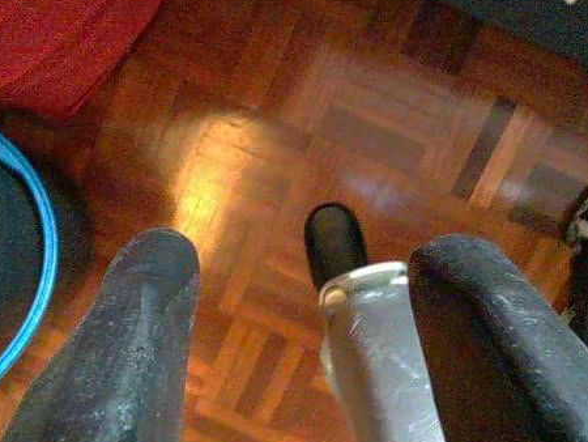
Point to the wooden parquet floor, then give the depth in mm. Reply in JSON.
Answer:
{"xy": [367, 140], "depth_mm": 637}

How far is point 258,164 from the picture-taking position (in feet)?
2.115

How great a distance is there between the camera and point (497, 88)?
24.63 inches

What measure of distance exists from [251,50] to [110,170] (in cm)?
22.7

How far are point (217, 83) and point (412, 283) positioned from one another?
56.6 cm

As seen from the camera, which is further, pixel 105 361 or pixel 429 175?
pixel 429 175

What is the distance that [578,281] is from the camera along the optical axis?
0.635 metres

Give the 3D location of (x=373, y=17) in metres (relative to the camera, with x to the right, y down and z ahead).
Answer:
(0.089, -0.233, 0.617)

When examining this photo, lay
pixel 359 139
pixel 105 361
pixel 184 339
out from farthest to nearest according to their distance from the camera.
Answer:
pixel 359 139 > pixel 184 339 > pixel 105 361

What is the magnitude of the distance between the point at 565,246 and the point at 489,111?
0.185 meters

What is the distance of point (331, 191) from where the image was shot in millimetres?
647

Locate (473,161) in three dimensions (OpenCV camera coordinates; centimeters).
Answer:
(20.9, -7.0, 63.8)

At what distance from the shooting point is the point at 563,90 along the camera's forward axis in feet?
2.046

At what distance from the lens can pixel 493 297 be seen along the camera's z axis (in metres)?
0.074

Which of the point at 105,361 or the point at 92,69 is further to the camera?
the point at 92,69

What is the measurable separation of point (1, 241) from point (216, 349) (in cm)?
33.8

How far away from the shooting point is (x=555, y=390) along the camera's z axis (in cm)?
6.0

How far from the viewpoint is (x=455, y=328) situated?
8.3cm
